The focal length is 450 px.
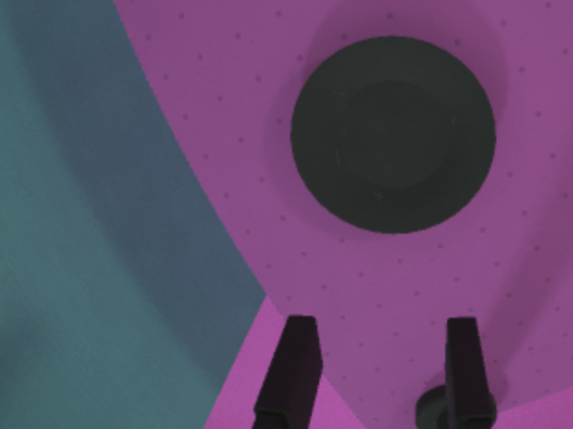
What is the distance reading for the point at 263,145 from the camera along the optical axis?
37.0 centimetres

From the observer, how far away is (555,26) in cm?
26.7

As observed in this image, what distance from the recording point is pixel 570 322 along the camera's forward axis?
0.371 meters

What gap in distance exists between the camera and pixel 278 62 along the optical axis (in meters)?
0.337

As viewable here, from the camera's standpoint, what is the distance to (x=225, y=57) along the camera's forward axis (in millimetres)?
347

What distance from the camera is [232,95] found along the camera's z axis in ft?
1.178

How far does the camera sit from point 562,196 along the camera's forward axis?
1.054 ft

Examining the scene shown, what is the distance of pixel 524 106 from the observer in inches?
11.80

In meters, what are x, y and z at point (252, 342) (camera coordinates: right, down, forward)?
(-0.144, 0.493, 1.717)
